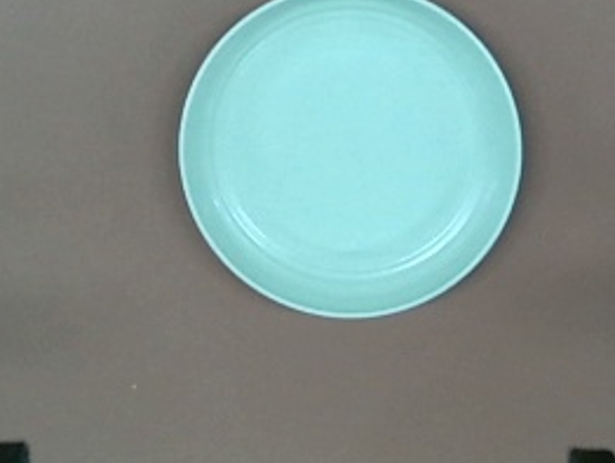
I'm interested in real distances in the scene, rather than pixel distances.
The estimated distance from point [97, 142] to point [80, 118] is 17 mm.
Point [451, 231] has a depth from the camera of 548 mm.
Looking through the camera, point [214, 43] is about 538 mm away.
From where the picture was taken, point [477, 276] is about 564 mm away.
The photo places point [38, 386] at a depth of 615 mm.
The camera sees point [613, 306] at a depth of 563 mm.
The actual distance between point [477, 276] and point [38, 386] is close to 293 mm.
